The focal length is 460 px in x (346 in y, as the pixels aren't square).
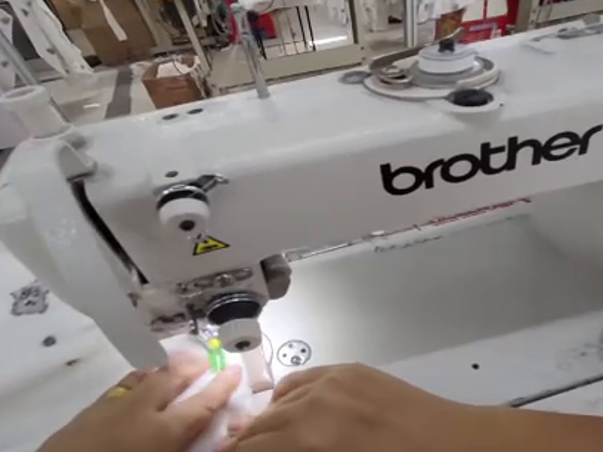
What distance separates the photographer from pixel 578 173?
7.49 inches

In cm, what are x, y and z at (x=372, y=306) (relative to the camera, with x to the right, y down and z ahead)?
(5.0, 7.4, 33.9)

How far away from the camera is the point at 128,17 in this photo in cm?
307.7

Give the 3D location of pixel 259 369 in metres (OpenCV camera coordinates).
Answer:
(-0.027, 0.121, 0.316)

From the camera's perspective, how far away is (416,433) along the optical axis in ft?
0.690

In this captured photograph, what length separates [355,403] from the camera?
21.9cm

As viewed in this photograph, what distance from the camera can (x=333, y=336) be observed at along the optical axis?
0.327m

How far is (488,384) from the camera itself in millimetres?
288

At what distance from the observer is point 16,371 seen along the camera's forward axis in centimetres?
31.9

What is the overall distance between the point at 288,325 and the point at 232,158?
219mm

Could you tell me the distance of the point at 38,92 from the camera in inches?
6.21

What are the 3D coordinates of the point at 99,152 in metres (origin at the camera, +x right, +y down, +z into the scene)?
(-0.076, -0.037, 0.170)

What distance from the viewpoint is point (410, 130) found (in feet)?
0.529
